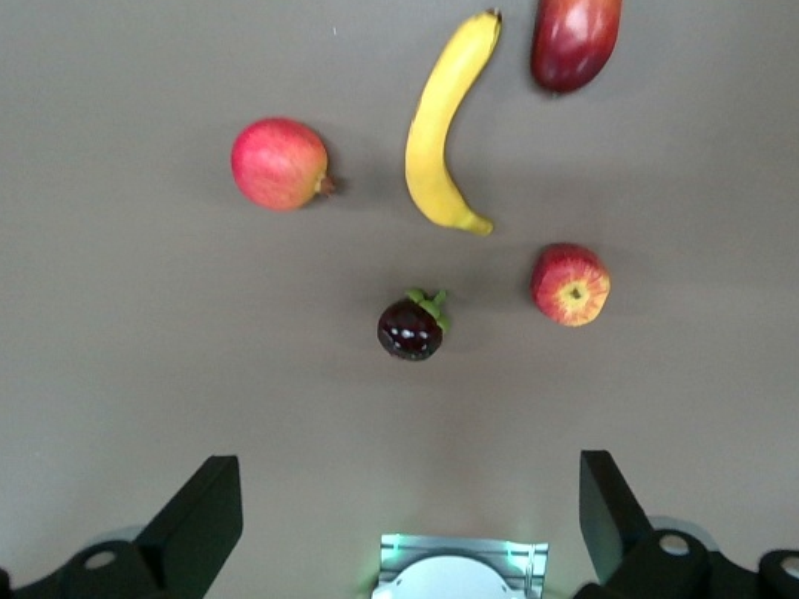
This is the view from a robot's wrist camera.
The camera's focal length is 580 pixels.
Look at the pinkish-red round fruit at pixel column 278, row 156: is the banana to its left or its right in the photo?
right
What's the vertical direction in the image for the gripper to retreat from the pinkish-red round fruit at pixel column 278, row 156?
down
